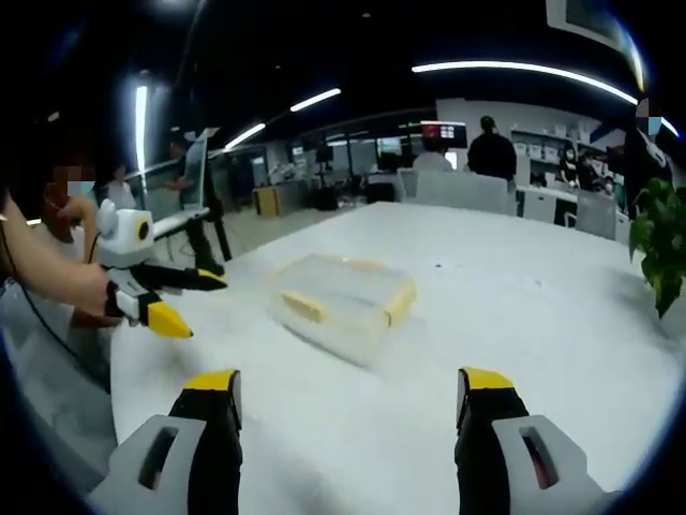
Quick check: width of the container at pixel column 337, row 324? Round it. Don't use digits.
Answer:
Thirteen centimetres.
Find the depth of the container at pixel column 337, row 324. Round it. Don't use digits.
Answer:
Twenty-three centimetres.
